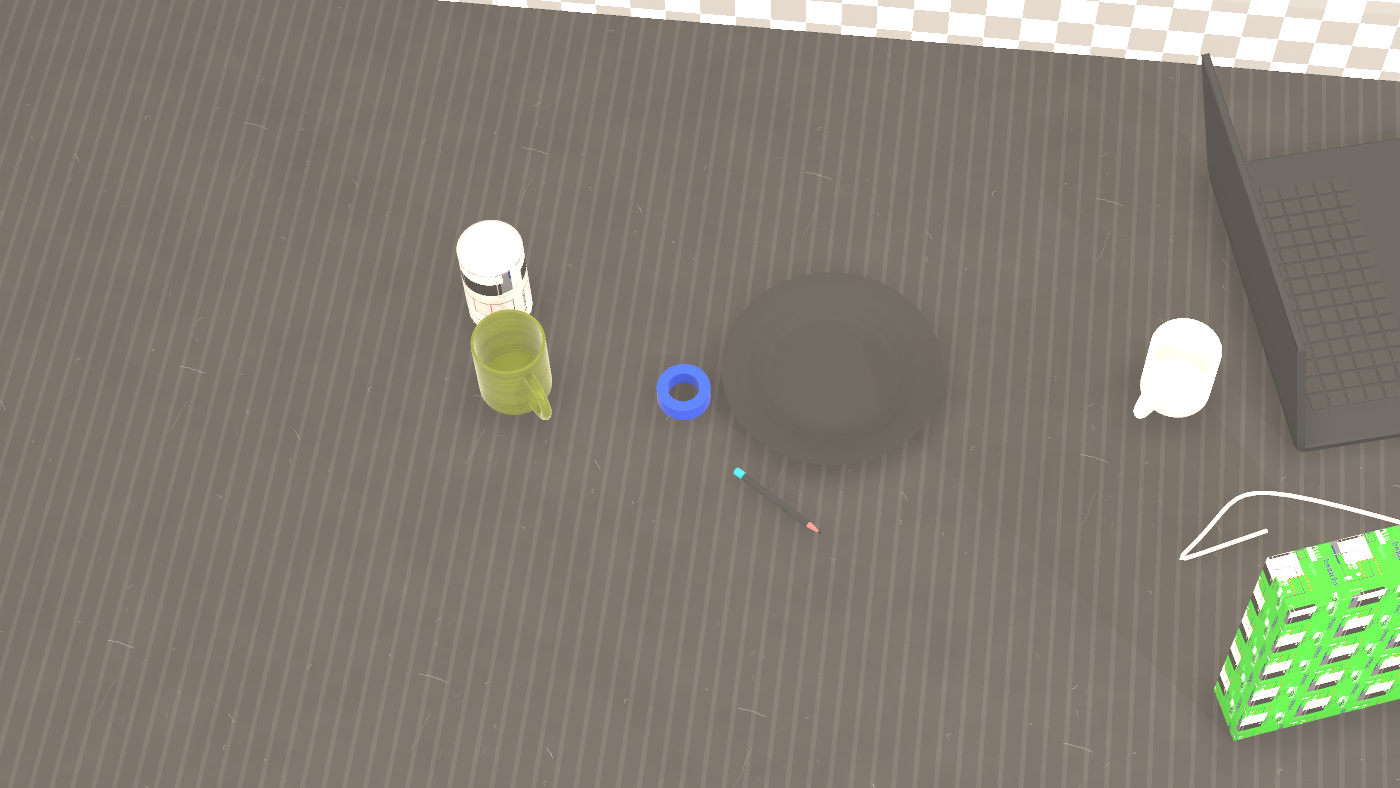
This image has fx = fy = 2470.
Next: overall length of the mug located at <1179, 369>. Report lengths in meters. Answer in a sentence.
I make the mug located at <1179, 369> about 0.1 meters.
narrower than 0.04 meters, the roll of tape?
no
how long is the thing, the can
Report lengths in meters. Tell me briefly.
About 0.1 meters.
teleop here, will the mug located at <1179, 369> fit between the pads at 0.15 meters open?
yes
